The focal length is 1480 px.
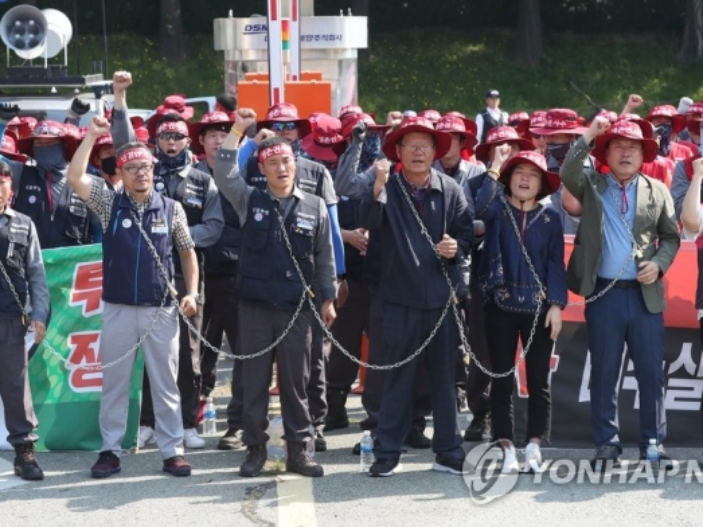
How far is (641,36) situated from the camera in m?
37.6

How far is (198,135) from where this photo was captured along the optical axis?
10652 mm

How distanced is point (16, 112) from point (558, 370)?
166 inches

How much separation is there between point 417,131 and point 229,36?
11.6m

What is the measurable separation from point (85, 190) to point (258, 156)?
105cm

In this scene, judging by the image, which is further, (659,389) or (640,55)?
(640,55)

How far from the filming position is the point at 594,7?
37.5 metres

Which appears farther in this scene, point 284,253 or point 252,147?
point 252,147

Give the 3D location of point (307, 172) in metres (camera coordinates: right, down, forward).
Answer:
(-0.27, -0.56, 9.15)

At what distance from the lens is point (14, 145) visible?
10.9m

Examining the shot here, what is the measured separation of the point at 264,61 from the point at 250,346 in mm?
11476

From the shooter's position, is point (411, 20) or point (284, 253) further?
point (411, 20)

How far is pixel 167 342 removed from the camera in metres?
8.80

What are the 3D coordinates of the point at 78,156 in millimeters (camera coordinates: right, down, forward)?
(-1597, -625, 8646)

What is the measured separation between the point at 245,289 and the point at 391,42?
28.2 metres

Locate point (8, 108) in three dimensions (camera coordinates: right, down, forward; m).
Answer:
(-2.38, -1.08, 10.27)

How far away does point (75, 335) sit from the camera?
9543mm

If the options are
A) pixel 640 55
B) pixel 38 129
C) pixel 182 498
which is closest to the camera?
pixel 182 498

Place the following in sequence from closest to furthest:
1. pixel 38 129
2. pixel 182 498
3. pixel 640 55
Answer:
1. pixel 182 498
2. pixel 38 129
3. pixel 640 55

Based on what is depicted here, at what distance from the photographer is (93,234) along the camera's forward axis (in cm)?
1002

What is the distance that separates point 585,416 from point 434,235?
1713 mm

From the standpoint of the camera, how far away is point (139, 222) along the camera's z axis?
28.5ft

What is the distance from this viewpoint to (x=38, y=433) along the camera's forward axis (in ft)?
30.8
